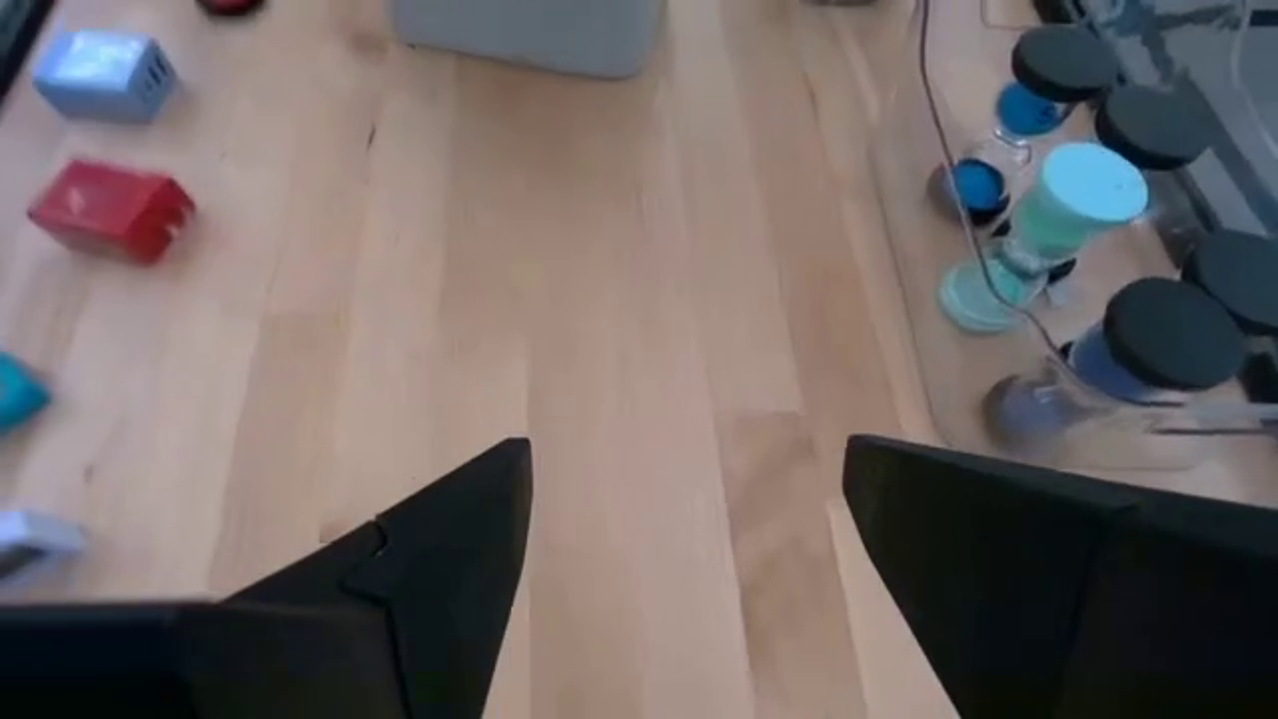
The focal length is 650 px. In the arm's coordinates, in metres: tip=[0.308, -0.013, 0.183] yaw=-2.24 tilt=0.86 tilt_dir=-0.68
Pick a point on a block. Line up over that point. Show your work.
Block: at (112, 210)
Going straight down, the gripper lands at: (650, 618)
Gap right in the image ≈ -0.284 m
Gap up in the image ≈ 0.193 m
Image right, in the arm's axes = (cos(yaw), sin(yaw)) = (cos(-2.24), sin(-2.24)) = (-0.620, -0.784)
Image up, in the arm's axes = (-sin(yaw), cos(yaw)) = (0.784, -0.620)
Move = gap right × image right + gap up × image up = -0.284 × (-0.620, -0.784) + 0.193 × (0.784, -0.620) = (0.327, 0.103) m
Target = tip + move = (0.308, -0.013) + (0.327, 0.103) = (0.635, 0.090) m
Length of the move = √(0.327² + 0.103²) = 0.343 m
Lined up before the move (within 0.02 m)? 0.343 ≥ 0.02, so no
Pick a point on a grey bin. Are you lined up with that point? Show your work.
Grey bin: at (566, 36)
Going straight down, the gripper lands at: (650, 618)
Gap right in the image ≈ -0.054 m
Gap up in the image ≈ 0.339 m
Image right, in the arm's axes = (cos(yaw), sin(yaw)) = (cos(-2.24), sin(-2.24)) = (-0.620, -0.784)
Image up, in the arm's axes = (-sin(yaw), cos(yaw)) = (0.784, -0.620)
Move = gap right × image right + gap up × image up = -0.054 × (-0.620, -0.784) + 0.339 × (0.784, -0.620) = (0.299, -0.168) m
Target = tip + move = (0.308, -0.013) + (0.299, -0.168) = (0.607, -0.181) m
Length of the move = √(0.299² + (-0.168)²) = 0.343 m
Lined up (within 0.02 m)? 0.343 ≥ 0.02, so no
